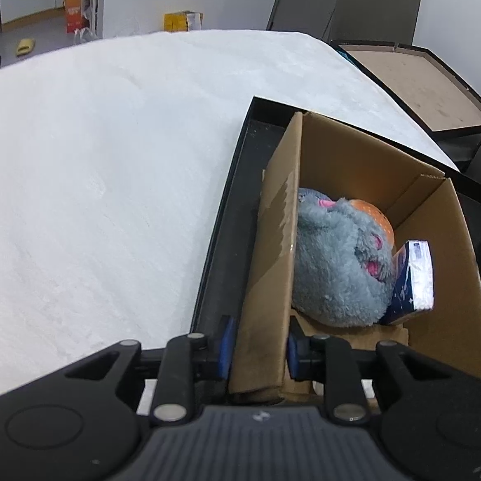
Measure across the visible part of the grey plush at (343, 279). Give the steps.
Actual span ≈ 8.3 cm
Edges: (340, 326), (348, 202)
Span in pixels = √((348 - 340)² + (326 - 202)²) = 124 px
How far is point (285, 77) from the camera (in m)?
0.441
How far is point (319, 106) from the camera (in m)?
0.412
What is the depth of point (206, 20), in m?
1.159
